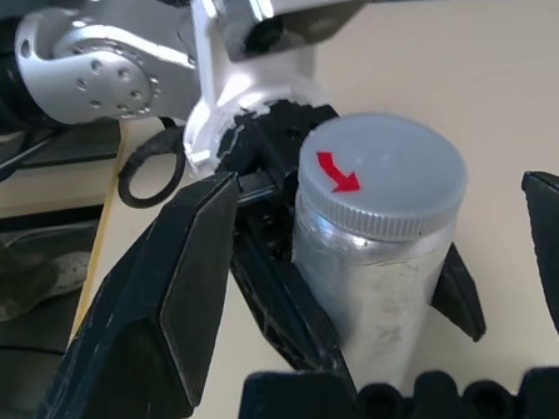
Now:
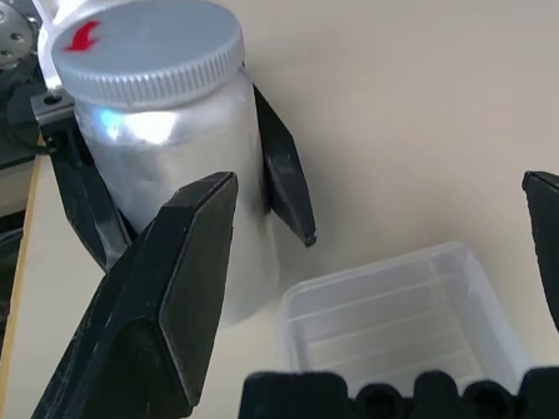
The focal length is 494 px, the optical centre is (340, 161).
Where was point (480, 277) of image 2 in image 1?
hidden
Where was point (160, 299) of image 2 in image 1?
on the gripper
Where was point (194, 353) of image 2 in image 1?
on the gripper
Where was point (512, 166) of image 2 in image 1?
out of view
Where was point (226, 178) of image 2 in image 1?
on the gripper
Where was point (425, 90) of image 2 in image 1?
[500, 191]
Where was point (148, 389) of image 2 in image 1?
on the gripper
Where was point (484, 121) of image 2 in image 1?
hidden
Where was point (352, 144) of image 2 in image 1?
hidden
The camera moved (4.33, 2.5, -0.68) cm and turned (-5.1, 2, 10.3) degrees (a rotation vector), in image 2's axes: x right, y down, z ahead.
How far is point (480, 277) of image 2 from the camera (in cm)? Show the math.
Same point in image 1: hidden, so can't triangulate
Depth ≈ 26.0 cm
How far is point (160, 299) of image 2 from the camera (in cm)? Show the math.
Same point in image 1: it moves with the camera, so can't triangulate
Depth ≈ 7.7 cm
